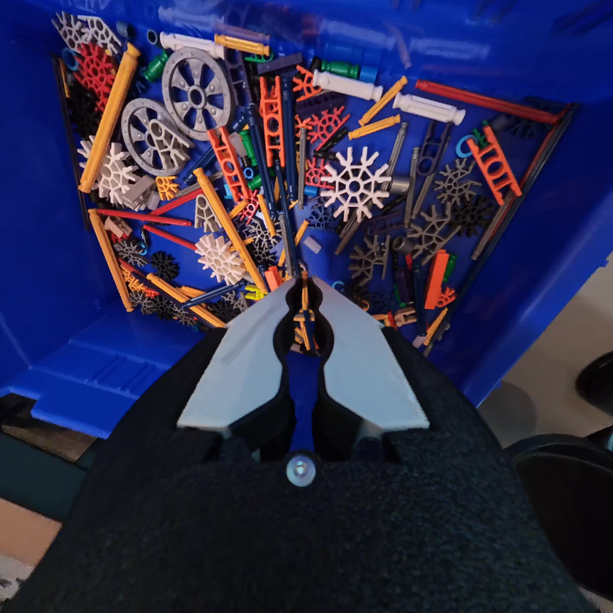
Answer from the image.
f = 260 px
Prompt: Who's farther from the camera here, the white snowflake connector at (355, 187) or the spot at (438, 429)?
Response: The white snowflake connector at (355, 187)

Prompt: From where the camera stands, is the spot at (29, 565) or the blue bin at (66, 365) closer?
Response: The blue bin at (66, 365)

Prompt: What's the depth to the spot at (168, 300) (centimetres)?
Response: 21.2 centimeters

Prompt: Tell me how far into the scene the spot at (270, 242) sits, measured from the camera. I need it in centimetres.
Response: 17.4 centimeters

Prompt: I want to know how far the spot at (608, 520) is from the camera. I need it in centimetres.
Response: 14.2 centimeters

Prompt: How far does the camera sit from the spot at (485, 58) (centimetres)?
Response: 9.5 centimeters

